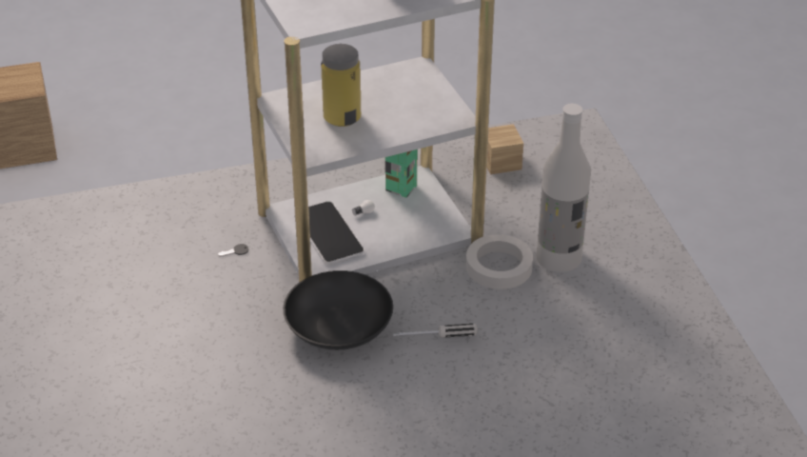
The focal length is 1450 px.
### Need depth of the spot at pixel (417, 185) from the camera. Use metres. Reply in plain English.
The camera is separated from the spot at pixel (417, 185) by 2.53 metres.

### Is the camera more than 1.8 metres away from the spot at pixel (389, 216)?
yep

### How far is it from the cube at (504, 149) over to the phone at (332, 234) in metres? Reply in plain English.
Straight-line distance, the cube at (504, 149) to the phone at (332, 234): 0.36 metres.

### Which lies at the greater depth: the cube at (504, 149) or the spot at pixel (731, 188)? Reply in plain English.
Of the pair the cube at (504, 149) and the spot at pixel (731, 188), the one farther out is the spot at pixel (731, 188).

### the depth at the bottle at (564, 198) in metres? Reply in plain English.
The estimated depth of the bottle at (564, 198) from the camera is 2.29 metres.

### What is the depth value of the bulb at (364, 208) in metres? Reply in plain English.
The camera sees the bulb at (364, 208) at a depth of 2.46 metres.

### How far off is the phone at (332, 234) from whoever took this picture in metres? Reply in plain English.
The z-distance from the camera to the phone at (332, 234) is 2.42 metres.

